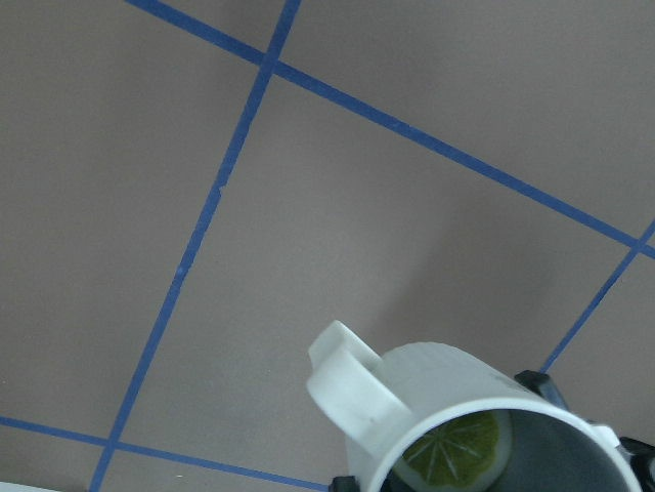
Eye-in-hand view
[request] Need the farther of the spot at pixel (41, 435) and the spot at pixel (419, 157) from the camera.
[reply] It would be the spot at pixel (41, 435).
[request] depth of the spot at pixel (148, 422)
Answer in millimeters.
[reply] 472 millimetres from the camera.
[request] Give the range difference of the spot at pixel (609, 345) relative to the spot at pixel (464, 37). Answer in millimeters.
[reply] Estimated 162 millimetres.
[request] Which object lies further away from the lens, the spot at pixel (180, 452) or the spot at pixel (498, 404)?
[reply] The spot at pixel (180, 452), I'd say.
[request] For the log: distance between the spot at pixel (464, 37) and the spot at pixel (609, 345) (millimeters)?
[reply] 374 millimetres or so.
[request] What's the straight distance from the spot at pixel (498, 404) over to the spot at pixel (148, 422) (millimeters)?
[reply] Close to 424 millimetres.
